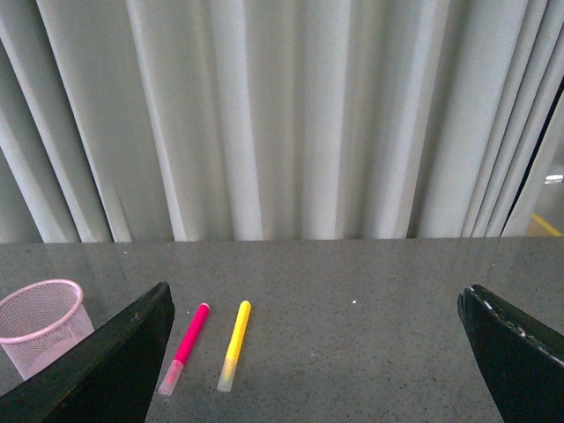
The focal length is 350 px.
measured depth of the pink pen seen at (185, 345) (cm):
43.2
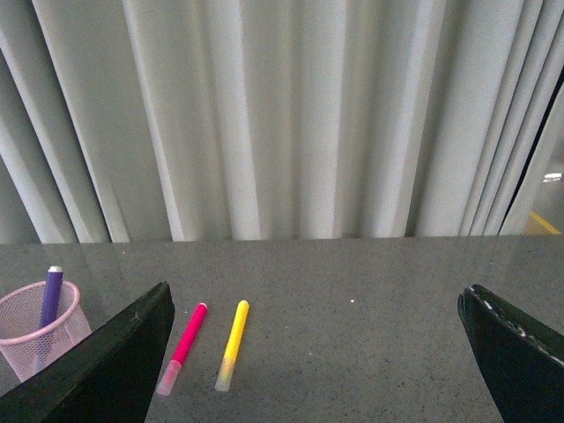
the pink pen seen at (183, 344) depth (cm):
43.3
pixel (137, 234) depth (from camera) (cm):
69.0
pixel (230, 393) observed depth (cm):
38.6
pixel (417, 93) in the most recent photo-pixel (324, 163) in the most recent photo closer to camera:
pixel (417, 93) in the most recent photo
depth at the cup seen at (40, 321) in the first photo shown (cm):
40.6
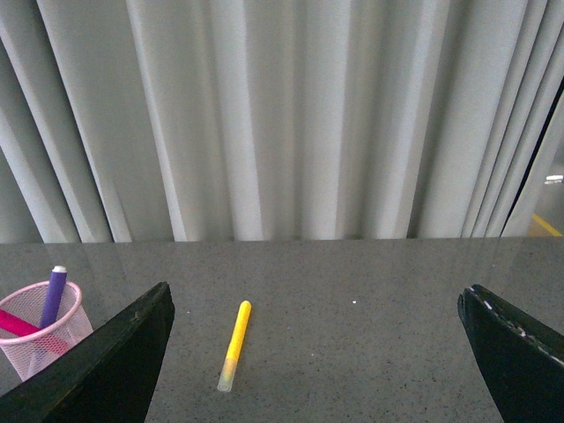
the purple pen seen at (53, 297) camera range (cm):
39.7
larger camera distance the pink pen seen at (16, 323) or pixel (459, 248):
pixel (459, 248)
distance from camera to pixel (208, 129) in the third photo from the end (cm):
62.1
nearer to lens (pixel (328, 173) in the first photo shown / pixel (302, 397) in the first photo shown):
pixel (302, 397) in the first photo shown
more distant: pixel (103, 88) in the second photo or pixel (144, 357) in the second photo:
pixel (103, 88) in the second photo
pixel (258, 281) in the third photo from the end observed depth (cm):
56.0
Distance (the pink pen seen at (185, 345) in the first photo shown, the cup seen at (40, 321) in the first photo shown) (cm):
17.0
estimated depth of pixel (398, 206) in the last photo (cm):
63.0
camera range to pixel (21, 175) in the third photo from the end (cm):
58.5
